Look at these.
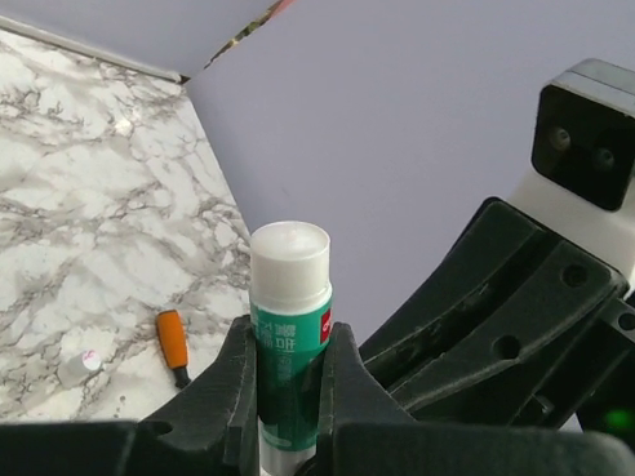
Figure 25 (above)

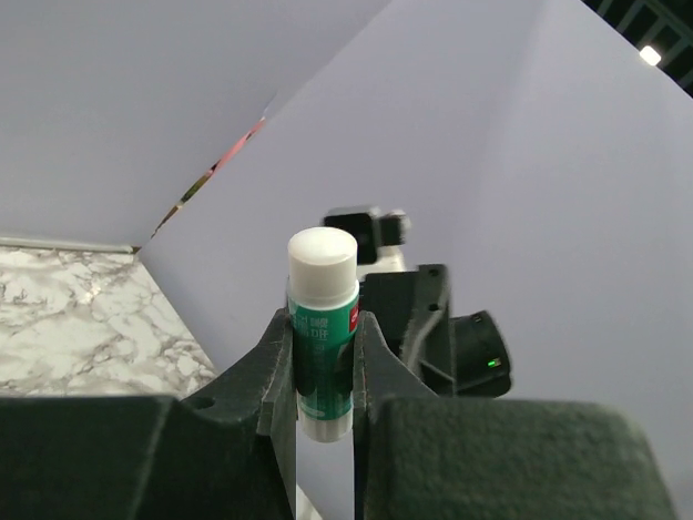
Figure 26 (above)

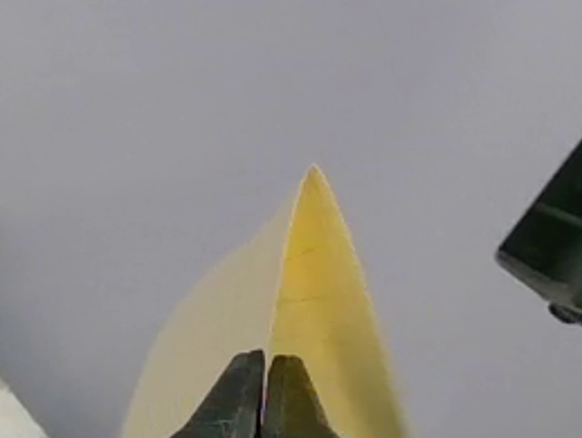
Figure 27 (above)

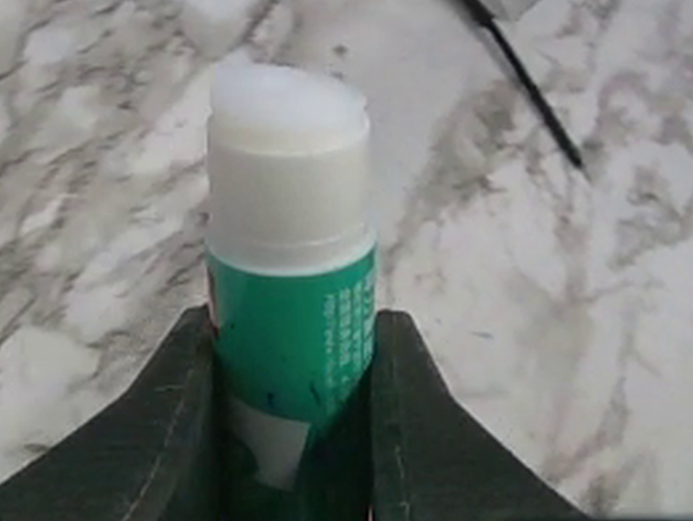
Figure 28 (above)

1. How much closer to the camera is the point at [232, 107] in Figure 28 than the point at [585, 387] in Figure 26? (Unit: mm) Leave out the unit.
603
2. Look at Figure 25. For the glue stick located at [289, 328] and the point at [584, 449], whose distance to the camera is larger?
glue stick located at [289, 328]
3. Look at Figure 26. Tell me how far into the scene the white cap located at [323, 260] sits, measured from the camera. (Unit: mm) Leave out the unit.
106
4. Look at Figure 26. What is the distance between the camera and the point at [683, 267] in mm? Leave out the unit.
677
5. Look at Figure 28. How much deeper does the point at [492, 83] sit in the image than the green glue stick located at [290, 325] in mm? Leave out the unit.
374
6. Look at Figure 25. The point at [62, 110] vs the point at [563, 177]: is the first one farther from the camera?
Yes.
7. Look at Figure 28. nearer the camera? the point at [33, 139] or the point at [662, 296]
point at [33, 139]
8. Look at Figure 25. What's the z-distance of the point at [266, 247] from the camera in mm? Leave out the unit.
111
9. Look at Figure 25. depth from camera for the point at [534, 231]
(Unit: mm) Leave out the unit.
178
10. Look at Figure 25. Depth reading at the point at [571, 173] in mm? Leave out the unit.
185
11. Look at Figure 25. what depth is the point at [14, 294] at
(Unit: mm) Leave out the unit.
448
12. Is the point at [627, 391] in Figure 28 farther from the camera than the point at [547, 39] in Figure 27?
No.
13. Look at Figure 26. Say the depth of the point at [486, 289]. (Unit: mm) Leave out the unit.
760
